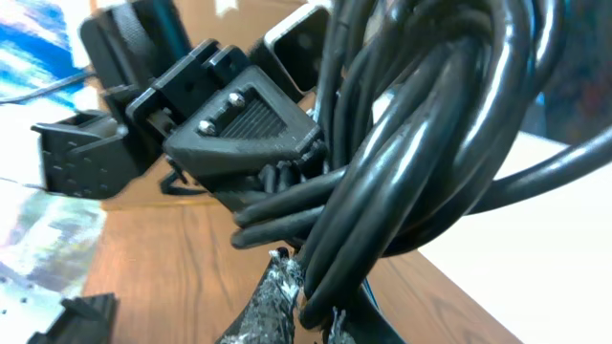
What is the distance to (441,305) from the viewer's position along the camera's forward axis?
2.209 feet

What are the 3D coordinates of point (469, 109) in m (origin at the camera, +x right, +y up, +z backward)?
(0.039, 0.014, -0.072)

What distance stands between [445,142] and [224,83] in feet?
0.415

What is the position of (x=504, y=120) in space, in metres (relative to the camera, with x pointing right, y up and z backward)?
(0.045, 0.011, -0.068)

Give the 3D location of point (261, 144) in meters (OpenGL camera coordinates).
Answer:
(-0.016, 0.010, -0.124)

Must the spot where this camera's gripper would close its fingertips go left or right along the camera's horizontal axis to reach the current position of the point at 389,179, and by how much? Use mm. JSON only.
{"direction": "right", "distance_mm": 20}

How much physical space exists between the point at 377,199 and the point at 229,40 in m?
0.859

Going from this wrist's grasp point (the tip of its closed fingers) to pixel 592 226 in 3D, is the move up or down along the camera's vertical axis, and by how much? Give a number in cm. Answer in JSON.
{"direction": "down", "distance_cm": 6.0}

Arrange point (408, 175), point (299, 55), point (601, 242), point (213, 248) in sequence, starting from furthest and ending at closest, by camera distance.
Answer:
point (213, 248) → point (601, 242) → point (299, 55) → point (408, 175)

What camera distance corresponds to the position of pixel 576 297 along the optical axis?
53.1 cm

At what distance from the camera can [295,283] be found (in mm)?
81

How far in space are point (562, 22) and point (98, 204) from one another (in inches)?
41.90

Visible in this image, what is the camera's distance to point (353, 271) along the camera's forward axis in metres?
0.073

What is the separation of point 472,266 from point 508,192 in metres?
0.752

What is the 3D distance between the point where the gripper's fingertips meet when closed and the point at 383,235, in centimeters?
3.6

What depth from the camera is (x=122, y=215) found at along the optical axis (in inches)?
33.46

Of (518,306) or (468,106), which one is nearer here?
(468,106)

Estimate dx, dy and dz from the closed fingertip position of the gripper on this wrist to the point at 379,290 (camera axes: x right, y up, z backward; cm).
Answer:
(17.0, -23.5, -59.7)

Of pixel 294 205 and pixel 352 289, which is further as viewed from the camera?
pixel 294 205

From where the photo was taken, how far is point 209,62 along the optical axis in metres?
0.166

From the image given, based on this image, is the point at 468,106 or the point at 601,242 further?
the point at 601,242

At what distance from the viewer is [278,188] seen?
0.126 m

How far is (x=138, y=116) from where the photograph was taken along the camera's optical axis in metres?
0.157

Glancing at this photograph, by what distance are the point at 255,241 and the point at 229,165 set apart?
38 mm

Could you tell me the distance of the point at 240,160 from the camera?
0.128 metres

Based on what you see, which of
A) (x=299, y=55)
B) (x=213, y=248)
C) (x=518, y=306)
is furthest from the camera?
(x=213, y=248)

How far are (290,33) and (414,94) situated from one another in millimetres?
127
